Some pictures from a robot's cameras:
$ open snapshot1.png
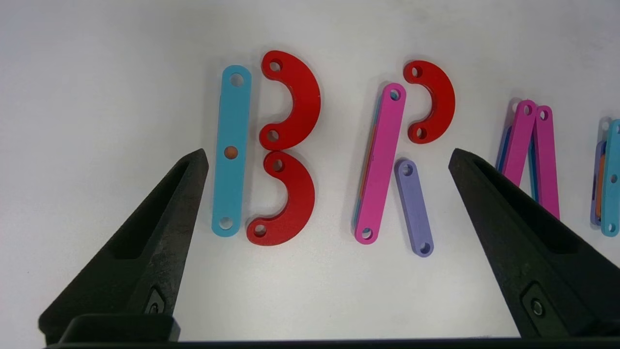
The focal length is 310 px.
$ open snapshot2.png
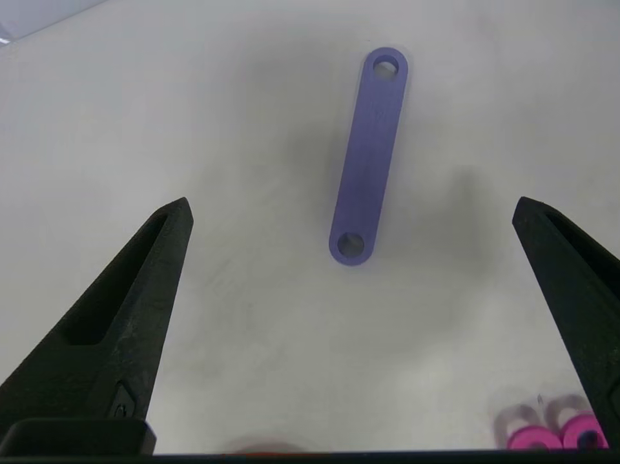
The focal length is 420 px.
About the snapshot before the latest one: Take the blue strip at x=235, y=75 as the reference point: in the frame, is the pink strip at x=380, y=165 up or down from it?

Down.

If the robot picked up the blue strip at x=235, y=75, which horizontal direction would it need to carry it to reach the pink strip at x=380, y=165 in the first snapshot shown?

Right.

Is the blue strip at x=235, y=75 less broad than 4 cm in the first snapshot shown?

Yes.

